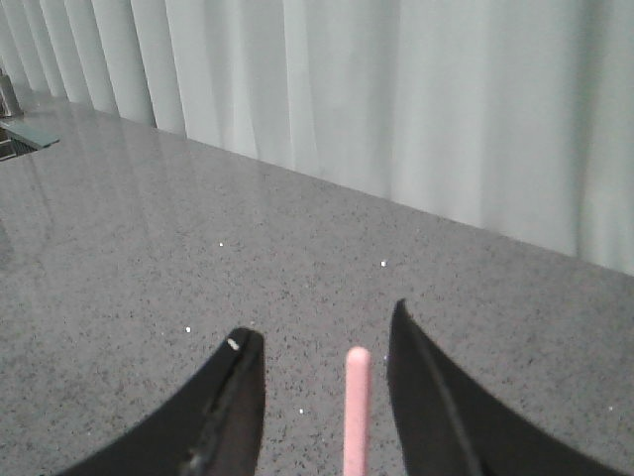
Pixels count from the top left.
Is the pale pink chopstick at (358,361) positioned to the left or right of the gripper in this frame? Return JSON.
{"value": "right"}
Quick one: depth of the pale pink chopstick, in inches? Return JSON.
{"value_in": 6.6}
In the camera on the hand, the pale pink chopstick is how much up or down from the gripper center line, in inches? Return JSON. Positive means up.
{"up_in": -1.3}
